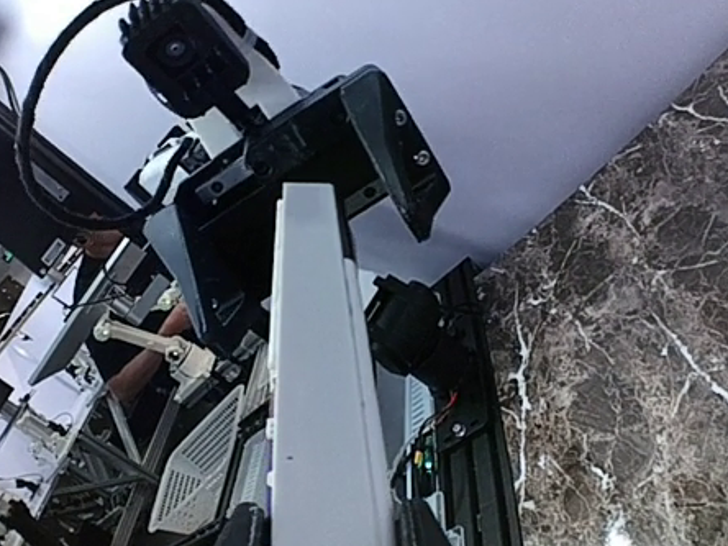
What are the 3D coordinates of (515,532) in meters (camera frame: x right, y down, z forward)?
(0.130, 0.220, 0.433)

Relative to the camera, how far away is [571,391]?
49.0 centimetres

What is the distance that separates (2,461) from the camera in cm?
284.2

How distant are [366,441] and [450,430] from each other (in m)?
0.501

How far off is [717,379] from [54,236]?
95.1 cm

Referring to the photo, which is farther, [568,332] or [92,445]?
[92,445]

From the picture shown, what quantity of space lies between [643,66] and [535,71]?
0.480 ft

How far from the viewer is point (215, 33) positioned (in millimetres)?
204

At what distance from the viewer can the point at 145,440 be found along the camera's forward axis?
3.452 metres

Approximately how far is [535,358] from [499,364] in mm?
50

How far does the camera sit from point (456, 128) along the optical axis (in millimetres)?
681

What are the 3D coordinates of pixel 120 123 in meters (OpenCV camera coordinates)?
(-0.335, -0.204, 0.705)

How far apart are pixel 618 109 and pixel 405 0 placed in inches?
11.90

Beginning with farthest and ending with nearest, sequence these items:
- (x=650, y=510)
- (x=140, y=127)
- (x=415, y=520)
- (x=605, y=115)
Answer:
1. (x=140, y=127)
2. (x=605, y=115)
3. (x=650, y=510)
4. (x=415, y=520)

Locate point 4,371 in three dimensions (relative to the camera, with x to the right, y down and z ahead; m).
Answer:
(-2.453, 0.711, 3.273)

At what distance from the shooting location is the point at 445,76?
648 mm

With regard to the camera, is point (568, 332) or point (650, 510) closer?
point (650, 510)

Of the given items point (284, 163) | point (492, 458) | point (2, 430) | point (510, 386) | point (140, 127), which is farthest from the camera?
point (2, 430)

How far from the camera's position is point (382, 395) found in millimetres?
746

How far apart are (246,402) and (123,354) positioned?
465 millimetres

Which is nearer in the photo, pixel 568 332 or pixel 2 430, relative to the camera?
pixel 568 332

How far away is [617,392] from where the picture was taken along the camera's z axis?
1.458 feet

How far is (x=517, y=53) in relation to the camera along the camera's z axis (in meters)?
0.628
